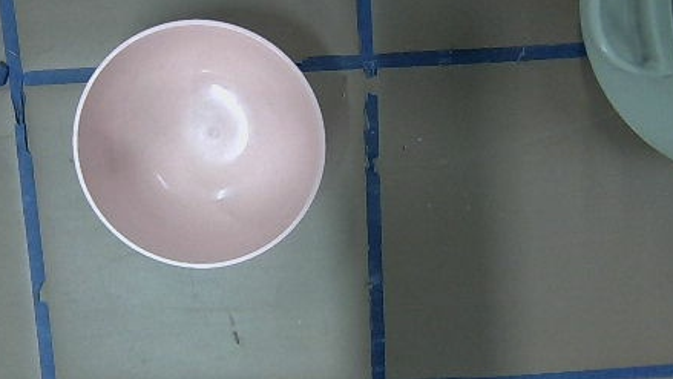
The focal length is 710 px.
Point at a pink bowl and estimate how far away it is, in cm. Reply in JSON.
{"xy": [200, 128], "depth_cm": 47.9}
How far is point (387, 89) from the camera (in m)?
0.483
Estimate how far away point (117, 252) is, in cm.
49.8
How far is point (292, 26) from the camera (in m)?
0.475
